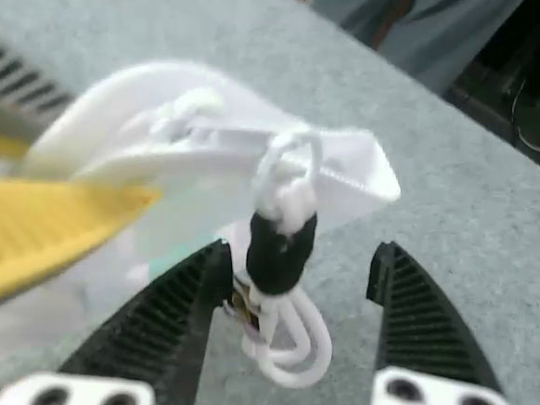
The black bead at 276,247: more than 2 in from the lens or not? yes
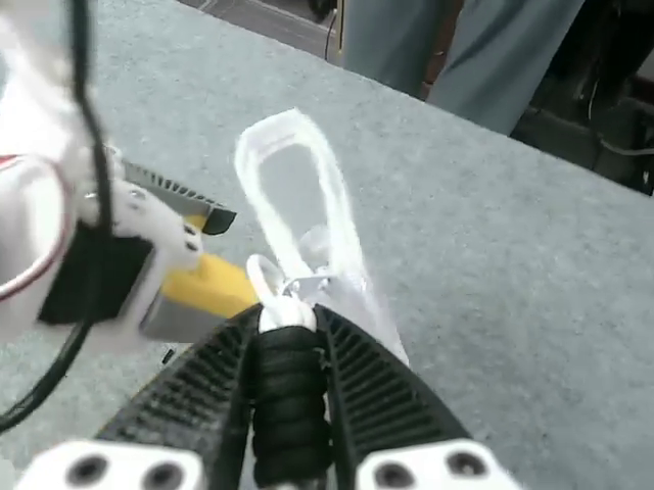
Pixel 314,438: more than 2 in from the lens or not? yes
